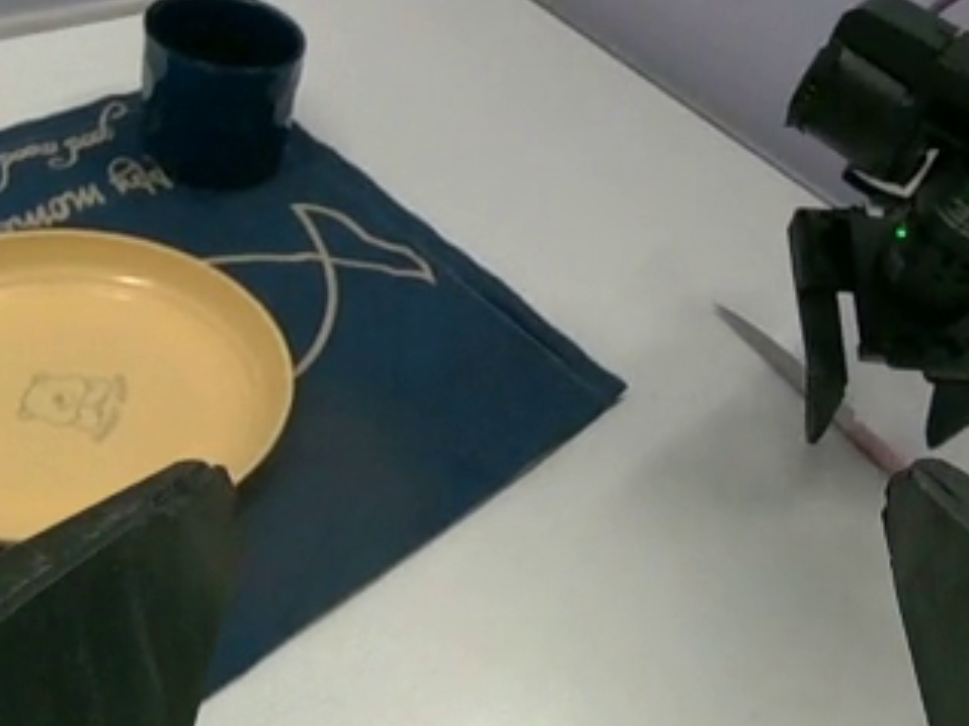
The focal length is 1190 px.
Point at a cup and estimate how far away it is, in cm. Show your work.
Location: (223, 50)
Edge pixels: (144, 86), (296, 92)
Size in pixels = sqrt((296 - 144)^2 + (92 - 86)^2) = 152 px
Actual size ≈ 8.3 cm
Distance from the camera = focal length * actual size / size in pixels = 1190 * 8.3 / 152 = 65.0 cm
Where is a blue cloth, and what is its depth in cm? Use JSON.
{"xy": [438, 387], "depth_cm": 63.0}
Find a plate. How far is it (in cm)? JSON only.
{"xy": [7, 378], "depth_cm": 54.5}
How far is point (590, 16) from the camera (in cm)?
105.8
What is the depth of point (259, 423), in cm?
55.4
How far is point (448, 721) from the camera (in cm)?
49.0
